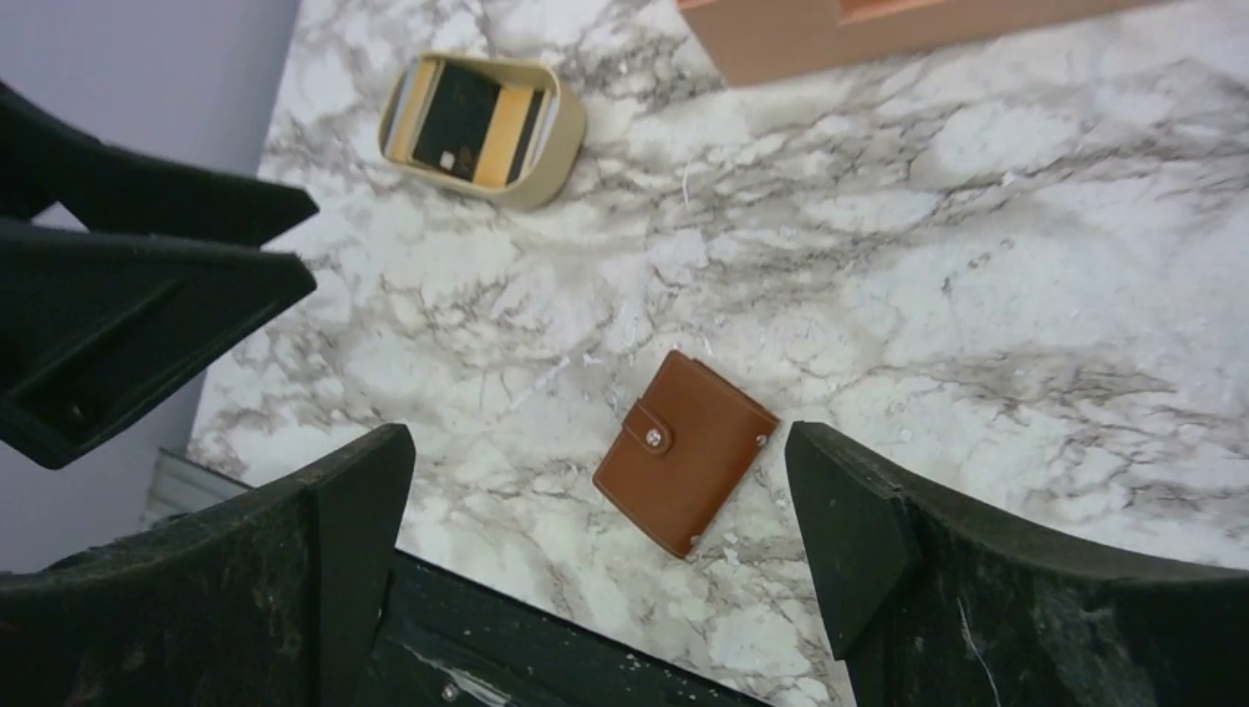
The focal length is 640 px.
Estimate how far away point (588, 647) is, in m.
0.42
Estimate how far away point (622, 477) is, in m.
0.41
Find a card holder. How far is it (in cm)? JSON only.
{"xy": [695, 430], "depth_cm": 38.7}
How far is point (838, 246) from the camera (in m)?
0.38
